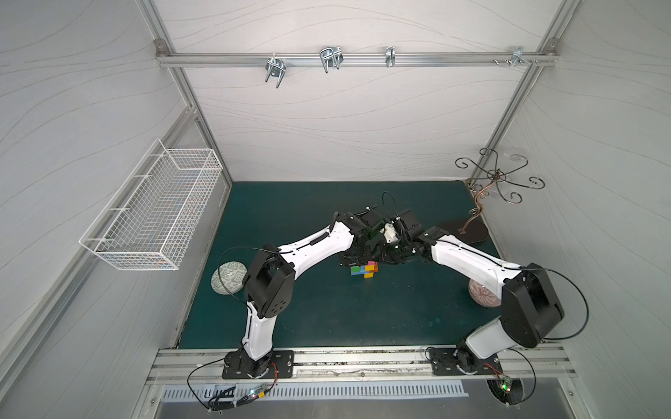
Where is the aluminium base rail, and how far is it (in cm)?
(525, 362), 68.9 cm
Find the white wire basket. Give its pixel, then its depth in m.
(151, 222), 0.695 m
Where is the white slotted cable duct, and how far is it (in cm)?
(276, 390), 71.3 cm
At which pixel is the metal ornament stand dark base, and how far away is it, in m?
(464, 229), 1.029 m
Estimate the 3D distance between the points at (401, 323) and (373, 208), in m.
0.399
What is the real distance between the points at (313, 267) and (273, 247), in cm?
10.3
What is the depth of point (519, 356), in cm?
69.3
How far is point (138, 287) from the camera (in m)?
0.699
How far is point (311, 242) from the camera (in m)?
0.538
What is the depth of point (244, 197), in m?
1.203
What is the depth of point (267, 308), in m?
0.490
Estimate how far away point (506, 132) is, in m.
1.030
